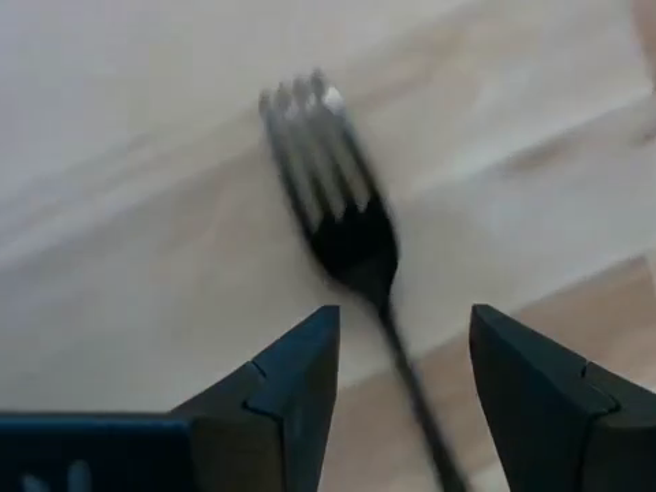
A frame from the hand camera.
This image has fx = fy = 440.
Along the camera's viewing axis, point column 231, row 315 is 13.0 cm out.
From where the picture was taken, point column 551, row 179 is about 12.7 cm away.
The depth of point column 85, row 49 is 12.2 cm.
